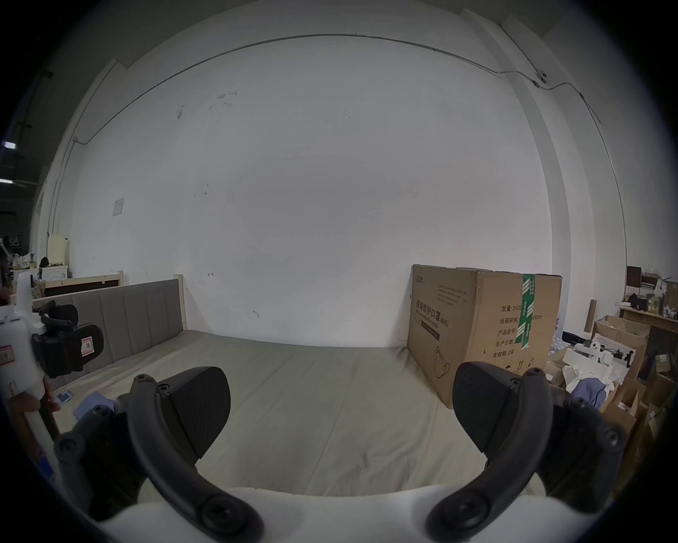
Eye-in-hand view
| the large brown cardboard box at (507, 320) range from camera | 19.9 inches |
